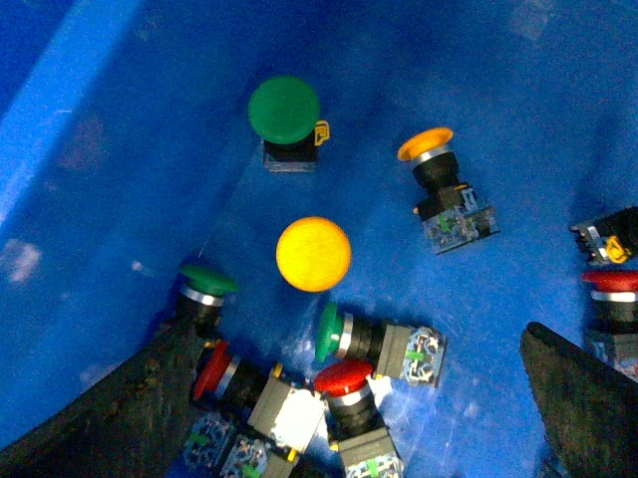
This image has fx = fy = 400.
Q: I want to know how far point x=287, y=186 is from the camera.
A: approx. 0.278 metres
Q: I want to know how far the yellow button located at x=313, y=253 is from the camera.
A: approx. 0.200 metres
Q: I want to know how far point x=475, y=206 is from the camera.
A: approx. 0.242 metres
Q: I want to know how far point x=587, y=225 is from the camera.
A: approx. 0.267 metres
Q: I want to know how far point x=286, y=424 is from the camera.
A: approx. 0.233 metres
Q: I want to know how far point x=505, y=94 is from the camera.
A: approx. 0.295 metres
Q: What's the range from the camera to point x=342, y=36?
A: approx. 0.297 metres
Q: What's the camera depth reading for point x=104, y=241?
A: approx. 0.150 metres
